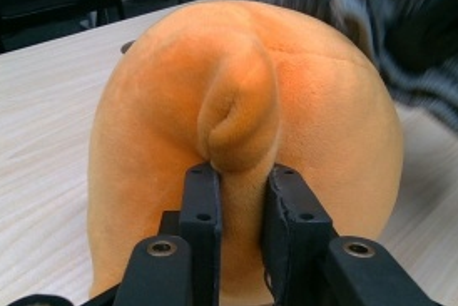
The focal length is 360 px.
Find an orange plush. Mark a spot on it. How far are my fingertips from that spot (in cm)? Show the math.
Where the fingertips would meet: pixel (240, 199), depth ≈ 11.4 cm
Orange plush: pixel (244, 91), depth ≈ 8.8 cm
Ahead = object depth - fingertip depth = 8.8 - 11.4 = -2.6 cm
Right of the fingertips ≈ -0.1 cm
Down from the fingertips ≈ -2.8 cm
Straight-line distance = √(ahead² + right² + down²) = √((-2.6)² + (-0.1)² + (-2.8)²) = 3.8 cm
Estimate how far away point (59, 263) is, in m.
0.184
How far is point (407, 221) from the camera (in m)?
0.207
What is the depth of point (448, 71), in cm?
14.9
